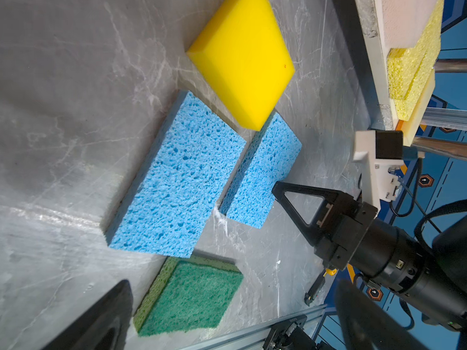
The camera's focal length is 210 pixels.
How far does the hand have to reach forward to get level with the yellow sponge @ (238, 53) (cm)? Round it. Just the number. 12
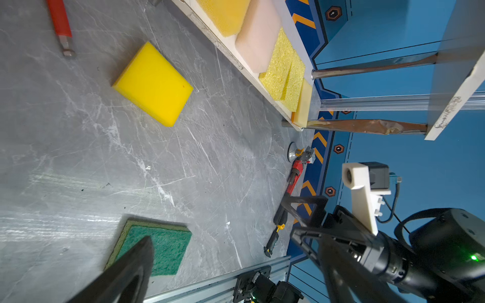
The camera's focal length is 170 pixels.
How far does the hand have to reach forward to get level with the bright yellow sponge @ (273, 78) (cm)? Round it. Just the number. 31
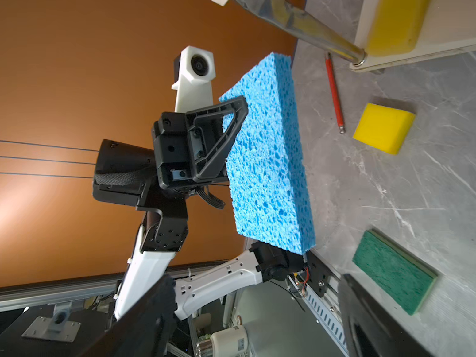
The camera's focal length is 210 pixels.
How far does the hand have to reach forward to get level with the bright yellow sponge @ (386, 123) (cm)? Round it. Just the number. 31
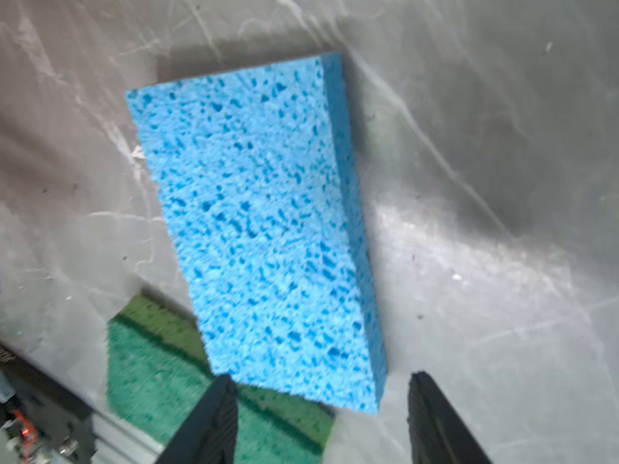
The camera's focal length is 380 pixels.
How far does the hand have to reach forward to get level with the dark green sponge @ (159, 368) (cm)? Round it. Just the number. 6
